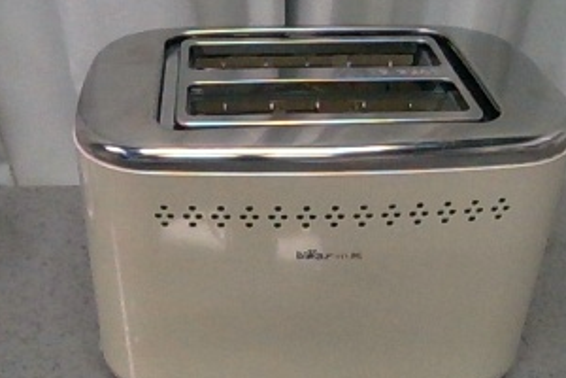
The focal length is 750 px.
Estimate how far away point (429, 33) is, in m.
0.456
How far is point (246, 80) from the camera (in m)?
0.395
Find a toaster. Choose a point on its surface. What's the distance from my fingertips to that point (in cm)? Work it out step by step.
Where the fingertips would meet: pixel (278, 325), depth ~ 10.0 cm
Toaster: pixel (321, 203), depth ~ 34.7 cm
Ahead = object depth - fingertip depth = 34.7 - 10.0 = 24.7 cm
Right of the fingertips ~ 3.9 cm
Down from the fingertips ~ -0.1 cm
Straight-line distance = sqrt(ahead**2 + right**2 + down**2) = sqrt(24.7**2 + 3.9**2 + (-0.1)**2) = 25.0 cm
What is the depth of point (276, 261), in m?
0.367
